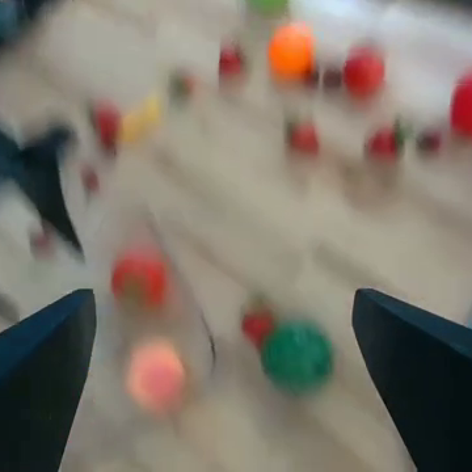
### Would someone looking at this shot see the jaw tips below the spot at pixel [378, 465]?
no

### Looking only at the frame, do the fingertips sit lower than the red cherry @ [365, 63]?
yes

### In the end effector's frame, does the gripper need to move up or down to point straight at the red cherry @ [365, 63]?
up

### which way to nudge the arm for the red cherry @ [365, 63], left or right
right

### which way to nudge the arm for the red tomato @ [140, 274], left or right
left

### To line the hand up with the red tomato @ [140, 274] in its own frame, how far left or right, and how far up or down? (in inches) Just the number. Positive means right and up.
[-2.5, -4.8]

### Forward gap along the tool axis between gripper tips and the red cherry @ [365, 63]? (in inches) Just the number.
14.8

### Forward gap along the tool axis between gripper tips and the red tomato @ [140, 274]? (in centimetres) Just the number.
26.7

